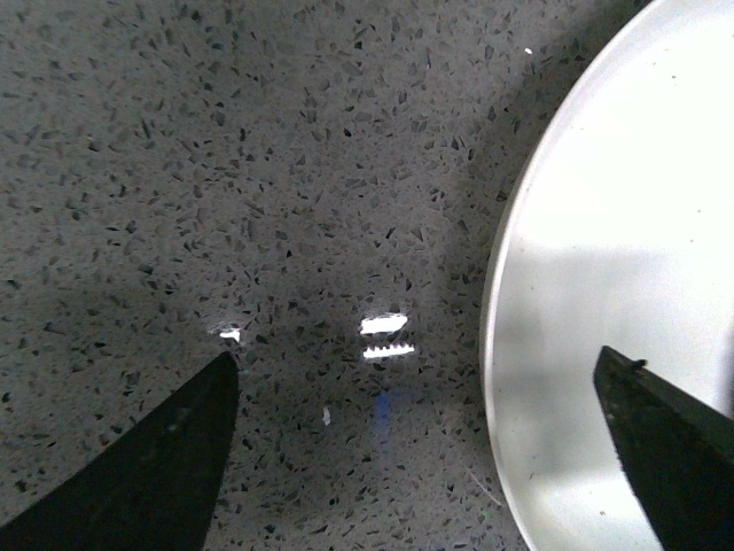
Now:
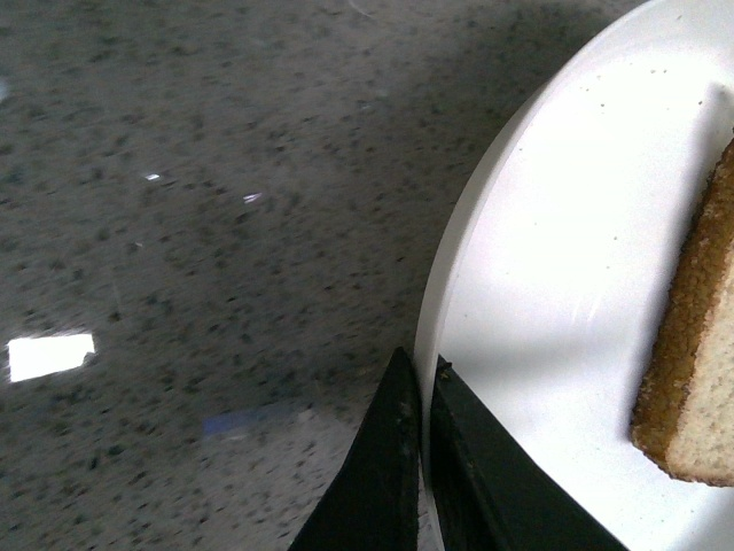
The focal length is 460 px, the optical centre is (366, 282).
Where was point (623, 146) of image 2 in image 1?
out of view
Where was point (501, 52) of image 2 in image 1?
out of view
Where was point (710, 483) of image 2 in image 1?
out of view
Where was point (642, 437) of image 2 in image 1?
out of view
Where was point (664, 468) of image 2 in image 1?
out of view
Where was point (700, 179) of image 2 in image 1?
out of view
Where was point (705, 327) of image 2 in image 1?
out of view
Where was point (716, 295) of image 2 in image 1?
out of view
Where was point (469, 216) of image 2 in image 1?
moved
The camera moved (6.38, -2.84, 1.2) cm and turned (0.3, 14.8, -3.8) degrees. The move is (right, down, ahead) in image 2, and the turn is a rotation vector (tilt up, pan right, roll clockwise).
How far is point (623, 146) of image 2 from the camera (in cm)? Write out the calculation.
In image 1: out of view, so can't triangulate
Depth ≈ 12.3 cm
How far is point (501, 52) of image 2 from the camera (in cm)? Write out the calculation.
In image 1: out of view, so can't triangulate
Depth ≈ 14.4 cm
